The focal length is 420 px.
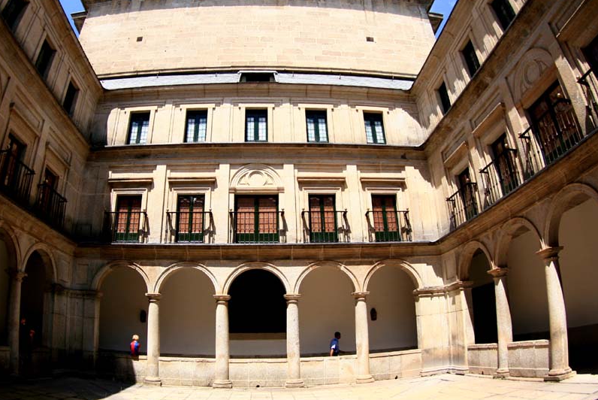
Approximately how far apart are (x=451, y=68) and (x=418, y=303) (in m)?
8.45

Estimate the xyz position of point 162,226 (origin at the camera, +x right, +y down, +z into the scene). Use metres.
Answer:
(-5.06, 0.99, 15.18)

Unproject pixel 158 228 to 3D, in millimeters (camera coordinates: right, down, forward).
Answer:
(-5217, 1069, 15144)

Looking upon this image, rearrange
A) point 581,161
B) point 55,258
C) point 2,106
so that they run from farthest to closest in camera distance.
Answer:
point 55,258 → point 2,106 → point 581,161

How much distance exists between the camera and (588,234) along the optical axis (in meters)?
12.4

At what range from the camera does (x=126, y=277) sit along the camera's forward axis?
16.0 metres

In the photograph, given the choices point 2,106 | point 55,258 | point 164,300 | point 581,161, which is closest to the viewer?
point 581,161

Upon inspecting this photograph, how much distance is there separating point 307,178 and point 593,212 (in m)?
8.90

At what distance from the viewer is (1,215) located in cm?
1055

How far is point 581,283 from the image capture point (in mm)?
12415

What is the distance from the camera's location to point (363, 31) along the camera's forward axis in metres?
21.6

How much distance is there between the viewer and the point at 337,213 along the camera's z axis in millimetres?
16001

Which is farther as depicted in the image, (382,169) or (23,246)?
(382,169)

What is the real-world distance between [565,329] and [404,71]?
47.4 ft

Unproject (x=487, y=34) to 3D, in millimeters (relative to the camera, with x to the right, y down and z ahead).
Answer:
(5700, -5033, 13409)

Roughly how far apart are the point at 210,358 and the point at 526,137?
483 inches

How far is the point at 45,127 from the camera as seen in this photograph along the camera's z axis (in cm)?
1321

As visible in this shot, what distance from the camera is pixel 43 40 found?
43.2 ft

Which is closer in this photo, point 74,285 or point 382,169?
point 74,285

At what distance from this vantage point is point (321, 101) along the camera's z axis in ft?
57.9

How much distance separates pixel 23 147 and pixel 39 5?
174 inches

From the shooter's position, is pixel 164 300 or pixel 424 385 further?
pixel 164 300

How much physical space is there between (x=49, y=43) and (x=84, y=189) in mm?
5197
